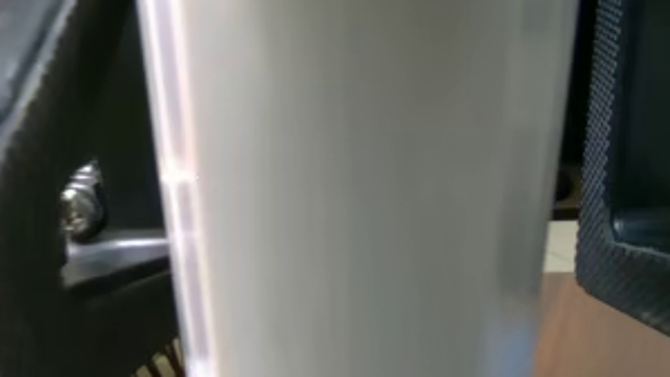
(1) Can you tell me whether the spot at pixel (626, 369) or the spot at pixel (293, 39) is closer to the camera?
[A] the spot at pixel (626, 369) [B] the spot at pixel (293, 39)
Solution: [B]
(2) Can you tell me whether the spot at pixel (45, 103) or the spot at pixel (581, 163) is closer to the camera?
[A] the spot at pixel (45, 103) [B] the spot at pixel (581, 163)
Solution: [A]
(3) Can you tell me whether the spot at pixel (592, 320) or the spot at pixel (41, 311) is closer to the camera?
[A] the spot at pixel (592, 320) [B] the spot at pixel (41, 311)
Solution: [B]
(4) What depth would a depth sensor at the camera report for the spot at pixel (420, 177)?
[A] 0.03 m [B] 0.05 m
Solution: [B]
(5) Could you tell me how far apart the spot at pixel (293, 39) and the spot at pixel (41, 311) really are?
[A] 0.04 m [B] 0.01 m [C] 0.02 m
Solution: [A]
